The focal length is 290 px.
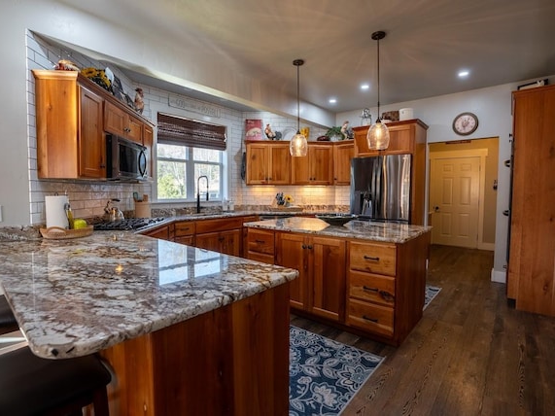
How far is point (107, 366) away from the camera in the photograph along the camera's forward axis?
998mm

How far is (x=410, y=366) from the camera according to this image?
2.05m

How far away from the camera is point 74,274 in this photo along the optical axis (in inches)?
46.5

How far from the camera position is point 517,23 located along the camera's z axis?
2.62 metres

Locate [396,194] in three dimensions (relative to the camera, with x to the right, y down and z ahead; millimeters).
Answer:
(1706, -189, 4189)

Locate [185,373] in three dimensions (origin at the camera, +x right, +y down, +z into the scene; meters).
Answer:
(-0.25, 0.46, 0.80)

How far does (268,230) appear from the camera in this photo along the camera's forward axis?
2.92 metres

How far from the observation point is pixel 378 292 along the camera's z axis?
2.30 meters

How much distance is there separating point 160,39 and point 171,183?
208cm

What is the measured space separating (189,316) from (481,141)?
7015mm

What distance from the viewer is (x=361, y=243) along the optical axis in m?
2.37

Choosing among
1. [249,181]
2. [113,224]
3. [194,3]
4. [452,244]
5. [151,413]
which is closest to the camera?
[151,413]

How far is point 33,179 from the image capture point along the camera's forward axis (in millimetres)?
2133

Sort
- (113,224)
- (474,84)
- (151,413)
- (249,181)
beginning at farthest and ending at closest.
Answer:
(249,181) > (474,84) > (113,224) > (151,413)

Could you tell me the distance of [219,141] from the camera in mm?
4901

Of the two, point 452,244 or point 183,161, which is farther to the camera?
point 452,244

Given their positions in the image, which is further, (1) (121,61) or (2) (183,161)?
(2) (183,161)

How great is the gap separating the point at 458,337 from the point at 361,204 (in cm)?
241

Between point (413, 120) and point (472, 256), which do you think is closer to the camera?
point (413, 120)

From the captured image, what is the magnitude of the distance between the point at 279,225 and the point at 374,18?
79.7 inches

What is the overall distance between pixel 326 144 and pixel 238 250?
2.44 m

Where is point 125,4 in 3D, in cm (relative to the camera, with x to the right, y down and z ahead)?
(-121, -162, 231)

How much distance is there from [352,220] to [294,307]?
1119 mm
